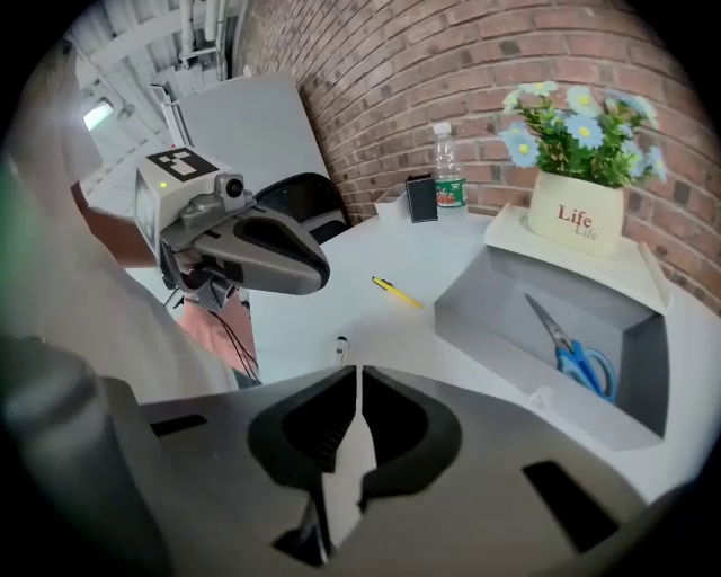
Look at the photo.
The depth of the spot at pixel (x=432, y=241) is 14.0 inches.
Weighing the spot at pixel (x=304, y=333) against the spot at pixel (x=295, y=150) for camera distance, the nearer is the spot at pixel (x=304, y=333).
Measured from the camera, the spot at pixel (x=480, y=340) is 4.9 inches away.
From the camera's viewpoint, the farther of the spot at pixel (x=249, y=161) and the spot at pixel (x=517, y=242) is the spot at pixel (x=249, y=161).
The photo places the spot at pixel (x=420, y=144) at a depth of 16.0 inches.
Going straight from the spot at pixel (x=480, y=340) to the spot at pixel (x=517, y=242) covers 5.2 inches.
